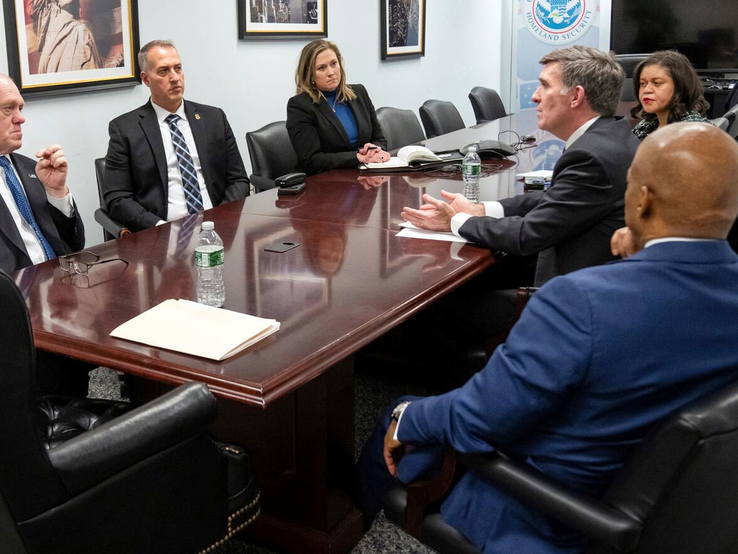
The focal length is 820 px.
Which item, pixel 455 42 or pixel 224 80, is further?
pixel 455 42

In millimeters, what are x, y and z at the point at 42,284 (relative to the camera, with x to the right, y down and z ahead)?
(-897, 22, 2253)

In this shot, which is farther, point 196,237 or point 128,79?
point 128,79

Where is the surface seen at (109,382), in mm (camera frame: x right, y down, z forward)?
(-1056, 428, 3339)

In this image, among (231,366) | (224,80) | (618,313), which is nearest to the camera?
(618,313)

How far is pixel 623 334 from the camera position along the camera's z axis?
1301 millimetres

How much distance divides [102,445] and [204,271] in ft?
2.34

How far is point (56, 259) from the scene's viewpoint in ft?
8.30

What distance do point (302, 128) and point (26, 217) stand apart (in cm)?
184

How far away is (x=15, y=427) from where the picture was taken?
1.34 meters

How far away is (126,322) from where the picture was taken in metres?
1.93

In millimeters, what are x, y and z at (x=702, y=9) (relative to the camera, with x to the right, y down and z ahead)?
(3367, -2704, 8346)

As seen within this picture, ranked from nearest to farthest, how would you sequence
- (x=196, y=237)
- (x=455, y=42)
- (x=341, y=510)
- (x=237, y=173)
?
(x=341, y=510) → (x=196, y=237) → (x=237, y=173) → (x=455, y=42)

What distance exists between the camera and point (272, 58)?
18.3 feet

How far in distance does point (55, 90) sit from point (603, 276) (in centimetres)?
339

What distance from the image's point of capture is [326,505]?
214cm

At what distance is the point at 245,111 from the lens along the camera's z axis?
543 centimetres

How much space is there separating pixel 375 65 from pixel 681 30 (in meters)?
3.66

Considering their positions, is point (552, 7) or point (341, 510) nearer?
point (341, 510)

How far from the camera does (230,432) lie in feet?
7.37

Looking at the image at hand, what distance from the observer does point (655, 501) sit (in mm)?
1269

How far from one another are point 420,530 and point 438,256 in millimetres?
960

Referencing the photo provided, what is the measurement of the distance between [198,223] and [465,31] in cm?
612
